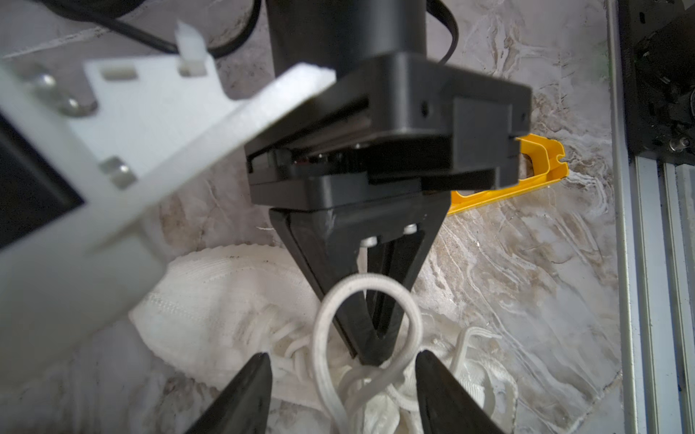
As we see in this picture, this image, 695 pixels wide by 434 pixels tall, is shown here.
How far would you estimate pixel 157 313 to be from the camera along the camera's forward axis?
0.503 feet

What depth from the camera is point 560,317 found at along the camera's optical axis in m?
0.202

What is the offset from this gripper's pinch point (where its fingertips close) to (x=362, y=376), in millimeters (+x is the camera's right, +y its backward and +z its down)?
(9, -17, 14)

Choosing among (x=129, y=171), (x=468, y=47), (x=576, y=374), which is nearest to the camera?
(x=129, y=171)

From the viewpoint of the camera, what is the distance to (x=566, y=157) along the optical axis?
0.779ft

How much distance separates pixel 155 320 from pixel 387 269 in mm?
148

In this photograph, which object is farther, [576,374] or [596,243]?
[596,243]

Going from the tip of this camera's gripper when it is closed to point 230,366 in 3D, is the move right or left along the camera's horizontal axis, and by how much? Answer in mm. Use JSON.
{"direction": "left", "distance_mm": 66}

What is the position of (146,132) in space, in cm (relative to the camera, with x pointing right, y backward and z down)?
(-4.3, -5.4, -2.0)

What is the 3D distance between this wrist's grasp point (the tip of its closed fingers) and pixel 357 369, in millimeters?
19

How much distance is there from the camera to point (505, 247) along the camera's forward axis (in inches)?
8.35

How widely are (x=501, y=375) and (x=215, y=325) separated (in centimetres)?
16.6

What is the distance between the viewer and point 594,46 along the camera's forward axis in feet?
0.894

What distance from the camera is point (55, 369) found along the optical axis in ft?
0.550

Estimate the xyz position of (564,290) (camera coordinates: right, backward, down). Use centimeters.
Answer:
(18.9, -20.8, 5.1)

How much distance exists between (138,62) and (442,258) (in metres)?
0.209

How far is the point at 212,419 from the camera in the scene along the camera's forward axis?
6.4cm

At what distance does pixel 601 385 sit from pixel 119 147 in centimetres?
32.0

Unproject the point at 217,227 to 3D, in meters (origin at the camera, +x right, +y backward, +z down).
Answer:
(-0.102, -0.197, 0.001)

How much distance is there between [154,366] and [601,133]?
442mm

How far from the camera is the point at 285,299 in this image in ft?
0.517

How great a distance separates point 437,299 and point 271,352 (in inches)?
5.20

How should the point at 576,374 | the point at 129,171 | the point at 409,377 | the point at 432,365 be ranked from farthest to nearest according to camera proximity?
the point at 576,374, the point at 409,377, the point at 432,365, the point at 129,171

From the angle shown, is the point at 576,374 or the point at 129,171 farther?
the point at 576,374

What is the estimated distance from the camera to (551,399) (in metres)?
0.188

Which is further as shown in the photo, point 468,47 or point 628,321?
point 468,47

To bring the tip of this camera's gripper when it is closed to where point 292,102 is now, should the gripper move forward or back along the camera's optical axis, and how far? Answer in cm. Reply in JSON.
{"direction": "back", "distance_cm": 3.9}
